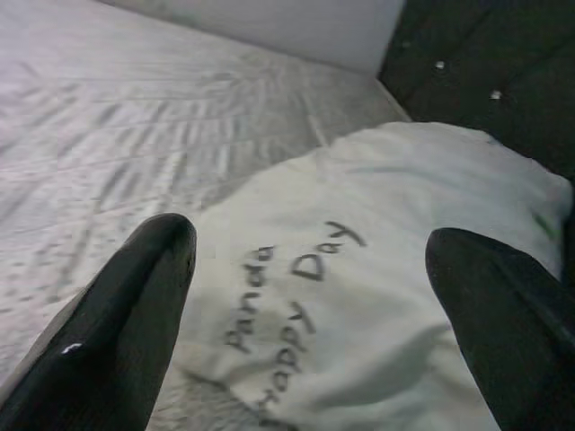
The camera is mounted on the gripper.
Operator: camera to the spot at [311, 389] distance pls
Answer in metres.
Robot: 0.236
Operator: camera to the spot at [192, 172] distance pls
Answer in metres.
Robot: 0.547
Operator: camera to the spot at [248, 232] distance pls
Answer in metres.
Robot: 0.287
Operator: camera to the spot at [260, 316] distance pls
Answer in metres.
Robot: 0.254
Operator: camera to the spot at [402, 382] distance pls
Answer in metres.
Robot: 0.210
Operator: camera to the spot at [13, 109] distance pls
Answer in metres.
Robot: 0.548
Operator: How far does the camera sit from the spot at [322, 294] in metres?
Robot: 0.236
